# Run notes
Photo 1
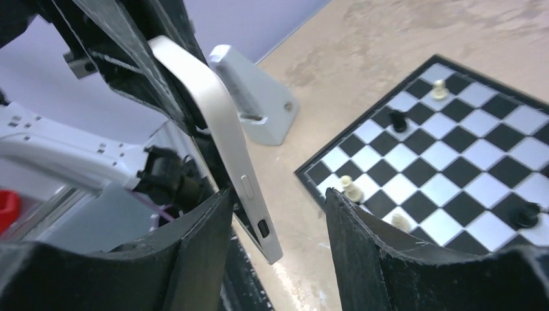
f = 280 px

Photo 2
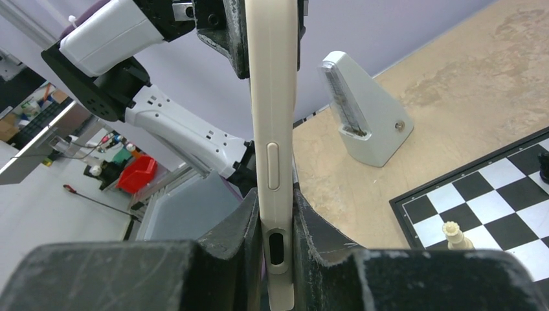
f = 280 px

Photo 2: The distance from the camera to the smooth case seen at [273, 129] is eighty-five millimetres.
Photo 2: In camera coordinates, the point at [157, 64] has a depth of six hundred ninety-six millimetres.
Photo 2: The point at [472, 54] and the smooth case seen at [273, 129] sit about six hundred eleven millimetres from each other.
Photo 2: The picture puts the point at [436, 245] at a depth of three hundred forty-five millimetres.
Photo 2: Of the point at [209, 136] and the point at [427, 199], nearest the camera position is the point at [427, 199].
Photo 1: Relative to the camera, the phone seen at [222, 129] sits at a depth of one hundred nine millimetres.
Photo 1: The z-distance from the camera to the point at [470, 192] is three hundred fifty-two millimetres.
